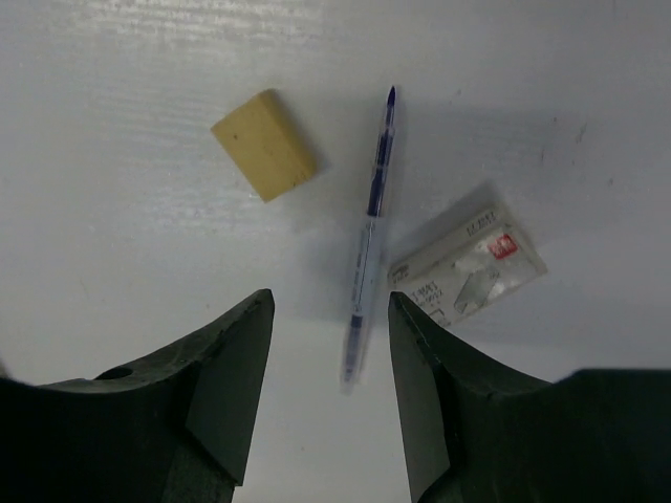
- proximity winner the point at (474, 105) vs the point at (445, 451): point at (445, 451)
- proximity winner the point at (588, 292) vs the point at (569, 36): point at (569, 36)
- proximity winner the point at (199, 459) vs the point at (59, 99): point at (199, 459)
